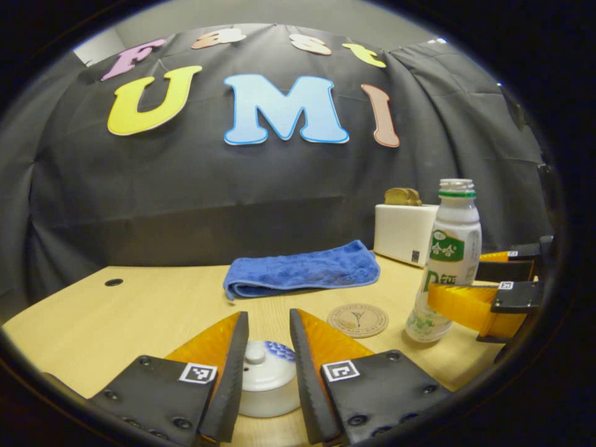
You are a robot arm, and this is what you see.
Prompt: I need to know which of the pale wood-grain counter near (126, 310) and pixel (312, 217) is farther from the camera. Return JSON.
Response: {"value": "pixel (312, 217)"}

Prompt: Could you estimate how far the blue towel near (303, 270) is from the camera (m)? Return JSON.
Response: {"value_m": 0.402}

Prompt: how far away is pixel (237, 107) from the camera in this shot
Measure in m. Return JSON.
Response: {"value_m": 0.485}

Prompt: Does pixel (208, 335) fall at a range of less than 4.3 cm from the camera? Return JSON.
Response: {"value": false}

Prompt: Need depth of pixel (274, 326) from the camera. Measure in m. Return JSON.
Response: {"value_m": 0.254}

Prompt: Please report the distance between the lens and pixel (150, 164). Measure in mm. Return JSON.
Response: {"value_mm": 431}

